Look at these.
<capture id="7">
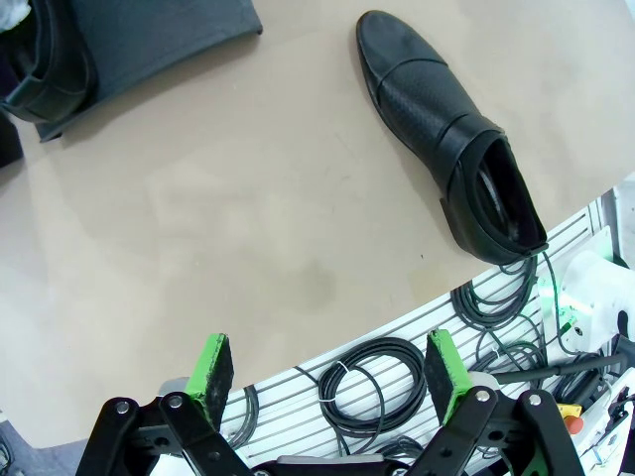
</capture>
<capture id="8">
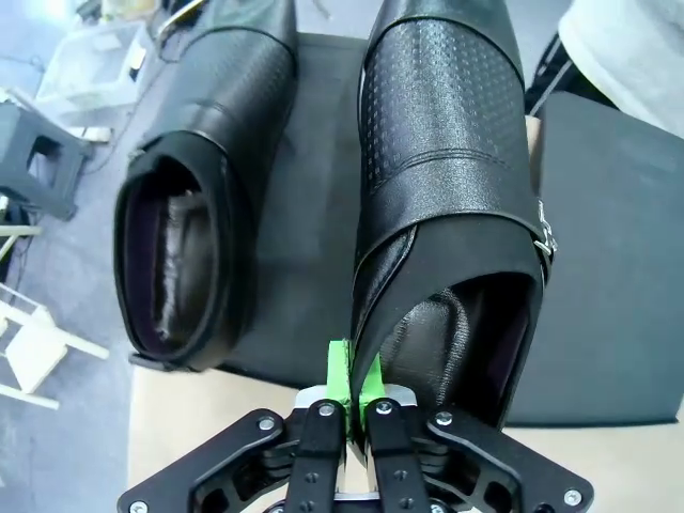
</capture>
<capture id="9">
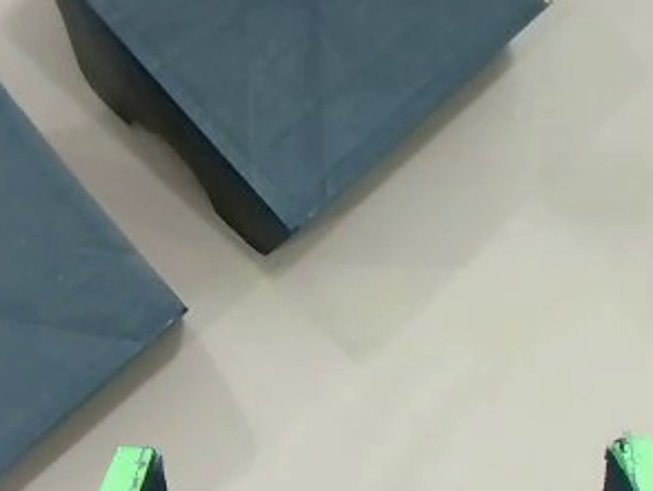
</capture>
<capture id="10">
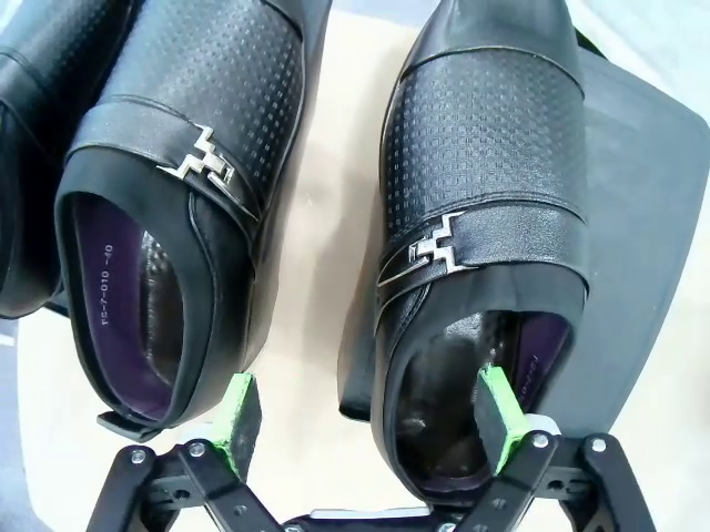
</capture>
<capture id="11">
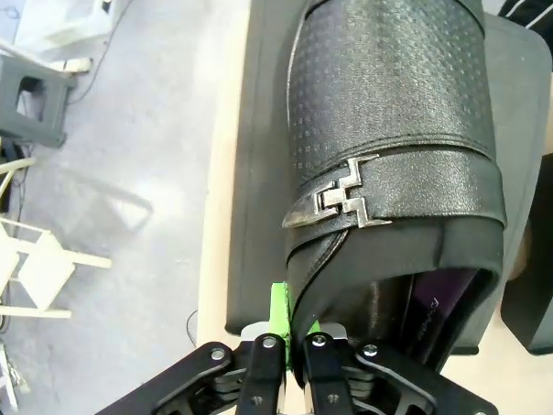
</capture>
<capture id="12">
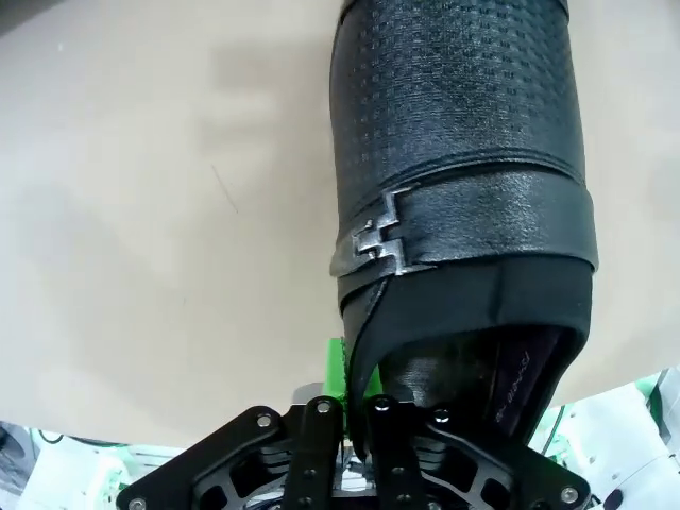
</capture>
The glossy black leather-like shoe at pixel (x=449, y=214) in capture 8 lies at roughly 11 cm from the camera.
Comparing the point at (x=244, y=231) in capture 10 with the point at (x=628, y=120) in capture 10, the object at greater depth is the point at (x=628, y=120) in capture 10.
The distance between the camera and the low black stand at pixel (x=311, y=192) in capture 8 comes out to 25 cm.
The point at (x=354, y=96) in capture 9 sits 42 cm from the camera.
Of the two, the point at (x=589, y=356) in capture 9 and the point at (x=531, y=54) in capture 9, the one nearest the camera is the point at (x=589, y=356) in capture 9.
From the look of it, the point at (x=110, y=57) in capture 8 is 131 cm from the camera.
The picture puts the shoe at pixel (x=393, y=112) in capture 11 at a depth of 9 cm.
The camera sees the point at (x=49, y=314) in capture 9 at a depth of 36 cm.
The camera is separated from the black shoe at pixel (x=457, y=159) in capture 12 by 9 cm.
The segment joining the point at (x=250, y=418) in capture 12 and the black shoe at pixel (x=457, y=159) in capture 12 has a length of 9 cm.
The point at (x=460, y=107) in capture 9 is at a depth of 49 cm.
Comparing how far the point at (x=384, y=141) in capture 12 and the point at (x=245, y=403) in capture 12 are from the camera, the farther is the point at (x=245, y=403) in capture 12.
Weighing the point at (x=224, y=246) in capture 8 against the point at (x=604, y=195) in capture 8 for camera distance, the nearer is the point at (x=224, y=246) in capture 8.
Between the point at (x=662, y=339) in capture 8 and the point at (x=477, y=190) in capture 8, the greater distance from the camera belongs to the point at (x=662, y=339) in capture 8.
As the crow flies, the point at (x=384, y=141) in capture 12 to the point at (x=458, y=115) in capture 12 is 2 cm.
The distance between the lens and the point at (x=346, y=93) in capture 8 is 25 cm.
